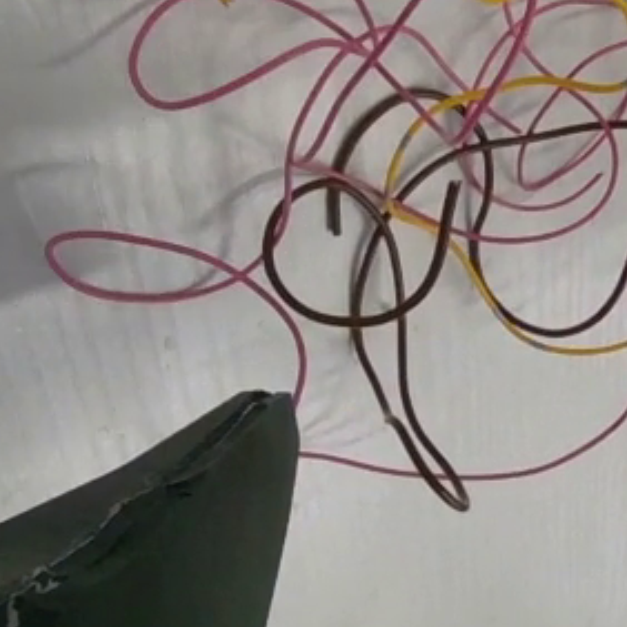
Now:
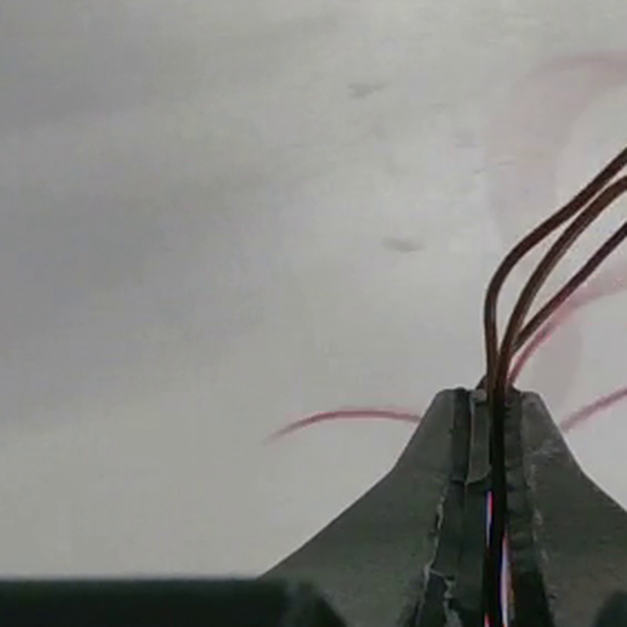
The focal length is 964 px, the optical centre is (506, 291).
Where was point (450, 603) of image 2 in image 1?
on the gripper
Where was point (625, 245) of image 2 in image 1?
hidden
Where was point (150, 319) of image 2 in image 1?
out of view
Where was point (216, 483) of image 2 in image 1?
out of view
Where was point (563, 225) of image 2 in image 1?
out of view
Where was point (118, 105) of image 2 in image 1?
out of view
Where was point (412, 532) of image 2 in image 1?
on the gripper
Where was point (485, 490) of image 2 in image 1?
on the gripper
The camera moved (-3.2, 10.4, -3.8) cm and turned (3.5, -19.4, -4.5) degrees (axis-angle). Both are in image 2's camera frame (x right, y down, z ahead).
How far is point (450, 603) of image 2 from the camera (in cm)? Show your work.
Match in image 1: it moves with the camera, so can't triangulate
Depth by eye: about 7.1 cm
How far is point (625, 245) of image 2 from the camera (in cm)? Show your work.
Match in image 1: hidden, so can't triangulate
Depth by eye: about 27.3 cm
